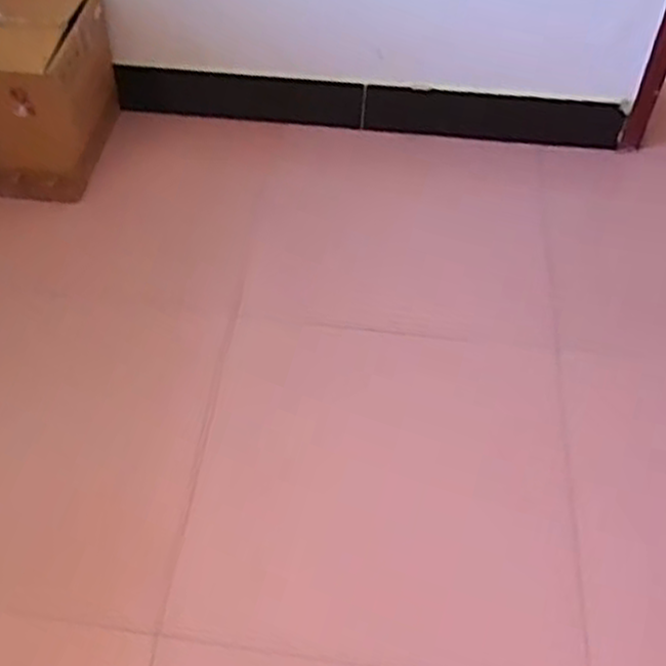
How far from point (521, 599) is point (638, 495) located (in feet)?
0.89

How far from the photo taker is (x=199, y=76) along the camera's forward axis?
181.9 cm

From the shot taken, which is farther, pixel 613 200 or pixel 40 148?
pixel 613 200

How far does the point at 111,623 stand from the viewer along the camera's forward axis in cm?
118.7

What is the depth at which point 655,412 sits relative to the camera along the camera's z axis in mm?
1457

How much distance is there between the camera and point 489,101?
174.7 cm

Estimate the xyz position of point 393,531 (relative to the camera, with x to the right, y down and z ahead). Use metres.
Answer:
(0.101, 0.332, 1.384)

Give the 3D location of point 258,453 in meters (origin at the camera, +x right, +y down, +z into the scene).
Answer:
(-0.127, 0.205, 1.386)

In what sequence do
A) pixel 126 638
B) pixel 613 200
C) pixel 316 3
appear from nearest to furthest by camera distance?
pixel 126 638
pixel 316 3
pixel 613 200

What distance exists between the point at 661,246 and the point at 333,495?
36.78 inches

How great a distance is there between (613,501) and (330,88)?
1.03 meters

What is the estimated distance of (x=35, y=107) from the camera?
1.52 metres

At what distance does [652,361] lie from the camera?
1.54 meters

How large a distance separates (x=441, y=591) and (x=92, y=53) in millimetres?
1227

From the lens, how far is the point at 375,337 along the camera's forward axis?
4.865 feet

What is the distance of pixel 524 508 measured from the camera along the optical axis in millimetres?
1398

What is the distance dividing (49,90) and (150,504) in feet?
2.63

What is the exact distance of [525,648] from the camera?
1305 millimetres

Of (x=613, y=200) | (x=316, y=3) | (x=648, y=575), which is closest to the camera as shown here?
(x=648, y=575)

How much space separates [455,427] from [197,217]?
76.6cm

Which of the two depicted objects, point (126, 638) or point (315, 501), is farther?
point (315, 501)

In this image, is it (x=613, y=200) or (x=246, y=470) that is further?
(x=613, y=200)

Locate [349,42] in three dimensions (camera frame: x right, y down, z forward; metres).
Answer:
(0.035, -0.601, 1.658)
